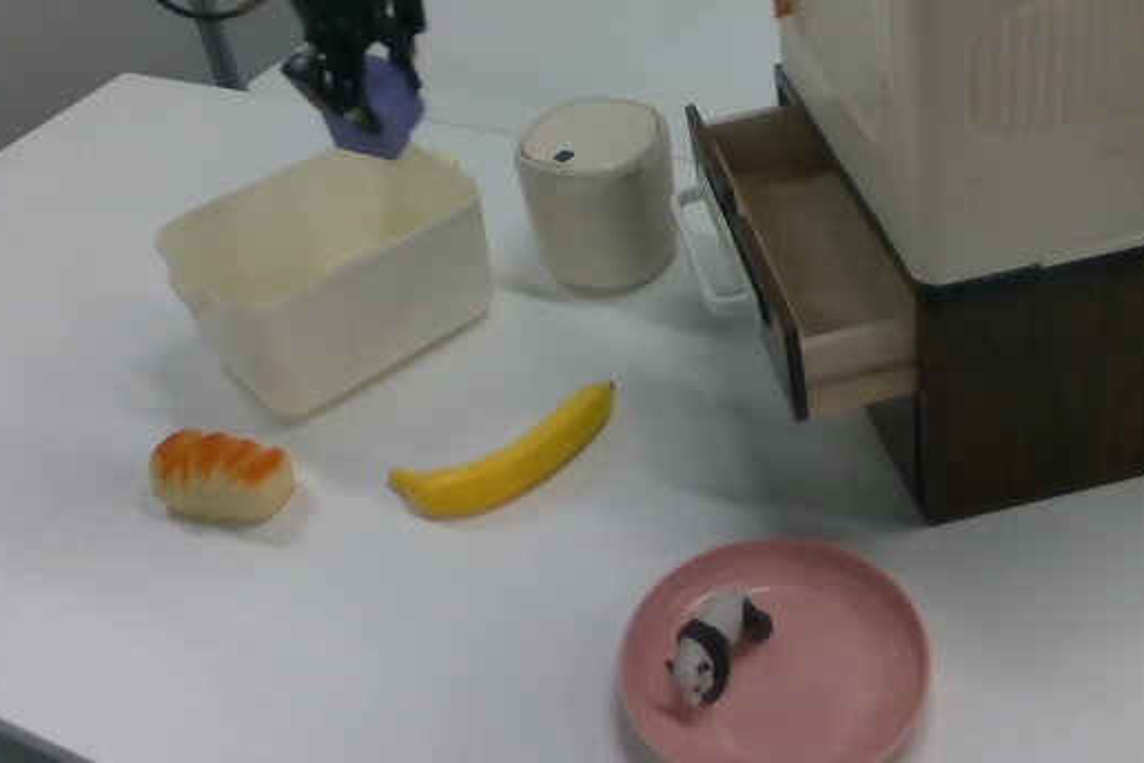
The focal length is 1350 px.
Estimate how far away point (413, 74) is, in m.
1.11
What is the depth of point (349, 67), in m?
1.05
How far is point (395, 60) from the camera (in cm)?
110.7
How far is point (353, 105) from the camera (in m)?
1.06
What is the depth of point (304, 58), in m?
1.01
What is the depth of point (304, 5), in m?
0.99
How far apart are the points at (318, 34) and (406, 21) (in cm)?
10.4
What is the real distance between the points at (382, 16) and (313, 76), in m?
0.08
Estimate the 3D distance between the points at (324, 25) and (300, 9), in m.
0.02
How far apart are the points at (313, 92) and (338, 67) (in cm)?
3.5
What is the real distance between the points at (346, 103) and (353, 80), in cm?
1.8
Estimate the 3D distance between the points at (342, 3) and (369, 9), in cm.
5.2
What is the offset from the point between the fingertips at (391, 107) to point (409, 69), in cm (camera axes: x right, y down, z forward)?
1.6, -3.0, -0.9
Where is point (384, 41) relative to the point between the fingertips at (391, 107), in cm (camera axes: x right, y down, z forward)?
-0.2, -5.2, -2.0
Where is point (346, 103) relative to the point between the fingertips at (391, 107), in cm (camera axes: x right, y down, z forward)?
-2.2, 0.2, -6.5
